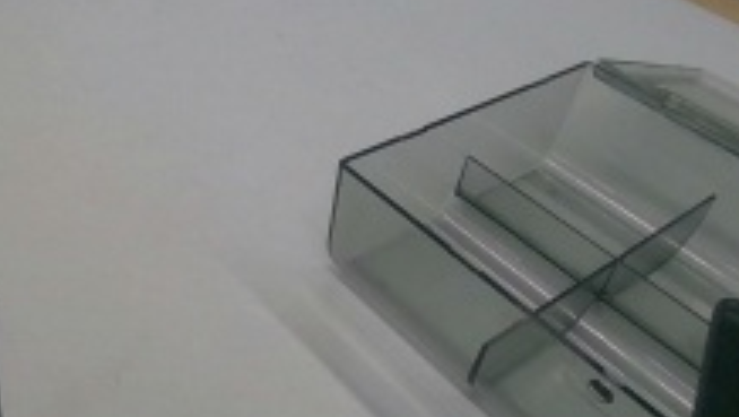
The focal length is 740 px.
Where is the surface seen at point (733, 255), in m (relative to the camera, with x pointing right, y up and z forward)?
(0.121, -0.017, 0.268)

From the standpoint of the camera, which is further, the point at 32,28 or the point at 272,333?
the point at 32,28

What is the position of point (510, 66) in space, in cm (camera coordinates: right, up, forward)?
(6.5, 6.7, 37.2)

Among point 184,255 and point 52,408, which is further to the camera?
point 184,255

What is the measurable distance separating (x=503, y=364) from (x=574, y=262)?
7.0 cm

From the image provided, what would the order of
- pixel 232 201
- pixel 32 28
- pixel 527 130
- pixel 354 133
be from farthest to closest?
pixel 32 28
pixel 354 133
pixel 527 130
pixel 232 201

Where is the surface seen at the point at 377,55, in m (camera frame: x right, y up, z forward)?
(0.002, 0.071, 0.358)

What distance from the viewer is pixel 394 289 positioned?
0.217m

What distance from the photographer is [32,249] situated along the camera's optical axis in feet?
0.726

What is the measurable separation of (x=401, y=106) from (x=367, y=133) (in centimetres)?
2.9

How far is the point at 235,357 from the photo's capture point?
205 millimetres

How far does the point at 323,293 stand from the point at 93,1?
21.6 cm

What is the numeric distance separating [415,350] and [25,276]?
12.1 cm

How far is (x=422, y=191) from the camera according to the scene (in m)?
0.252

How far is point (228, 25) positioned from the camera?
0.358 meters

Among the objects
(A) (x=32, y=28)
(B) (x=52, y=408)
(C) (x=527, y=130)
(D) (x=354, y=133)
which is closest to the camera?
(B) (x=52, y=408)

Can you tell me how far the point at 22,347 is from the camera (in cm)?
19.2

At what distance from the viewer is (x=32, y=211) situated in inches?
9.24

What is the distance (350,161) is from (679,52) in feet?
0.864

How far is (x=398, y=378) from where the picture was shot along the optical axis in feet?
0.695

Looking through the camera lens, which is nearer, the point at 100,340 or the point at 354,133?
the point at 100,340

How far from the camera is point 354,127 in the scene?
12.16 inches

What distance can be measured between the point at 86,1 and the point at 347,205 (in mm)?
215
